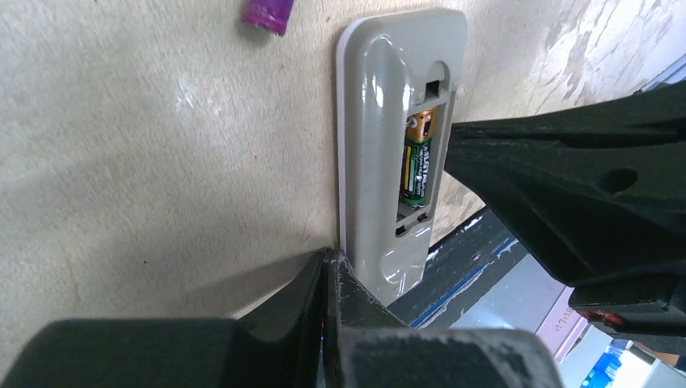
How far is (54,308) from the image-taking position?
89 mm

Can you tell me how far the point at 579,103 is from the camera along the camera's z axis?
268mm

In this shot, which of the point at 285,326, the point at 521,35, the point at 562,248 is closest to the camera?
the point at 285,326

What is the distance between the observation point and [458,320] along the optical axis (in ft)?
0.99

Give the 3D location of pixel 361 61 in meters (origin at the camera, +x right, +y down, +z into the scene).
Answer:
(0.004, -0.037, 0.096)

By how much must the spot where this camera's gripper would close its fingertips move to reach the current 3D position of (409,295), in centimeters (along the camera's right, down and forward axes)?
(4.7, 3.9, 7.5)

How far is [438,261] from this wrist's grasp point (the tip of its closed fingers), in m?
0.10

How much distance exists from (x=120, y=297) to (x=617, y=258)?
0.511ft

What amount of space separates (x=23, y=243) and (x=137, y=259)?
0.03 metres

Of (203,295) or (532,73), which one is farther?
(532,73)

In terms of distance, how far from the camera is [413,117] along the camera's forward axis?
119 millimetres

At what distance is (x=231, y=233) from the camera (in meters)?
0.11

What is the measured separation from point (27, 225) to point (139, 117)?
3.4cm

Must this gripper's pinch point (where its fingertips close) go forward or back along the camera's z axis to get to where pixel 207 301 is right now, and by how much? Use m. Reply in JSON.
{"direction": "back", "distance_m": 0.027}

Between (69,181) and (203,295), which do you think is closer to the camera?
(69,181)

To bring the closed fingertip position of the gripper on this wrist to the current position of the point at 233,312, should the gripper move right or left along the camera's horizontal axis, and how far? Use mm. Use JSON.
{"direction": "left", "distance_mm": 36}

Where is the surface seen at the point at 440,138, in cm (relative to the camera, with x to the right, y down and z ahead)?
(3.4, -2.2, 13.0)

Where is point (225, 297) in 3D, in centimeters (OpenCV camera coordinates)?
(-4.5, 3.7, 12.6)

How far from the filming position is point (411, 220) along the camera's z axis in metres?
0.15

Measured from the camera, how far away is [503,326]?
0.44 meters

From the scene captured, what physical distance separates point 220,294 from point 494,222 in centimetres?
20.7

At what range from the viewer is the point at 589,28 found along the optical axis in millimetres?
216

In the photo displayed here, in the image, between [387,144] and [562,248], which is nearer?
[387,144]

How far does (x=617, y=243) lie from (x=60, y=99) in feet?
0.52

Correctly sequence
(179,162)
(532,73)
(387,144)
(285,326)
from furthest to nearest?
(532,73)
(387,144)
(179,162)
(285,326)

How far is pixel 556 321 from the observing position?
2.125ft

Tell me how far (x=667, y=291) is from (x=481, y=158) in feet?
0.22
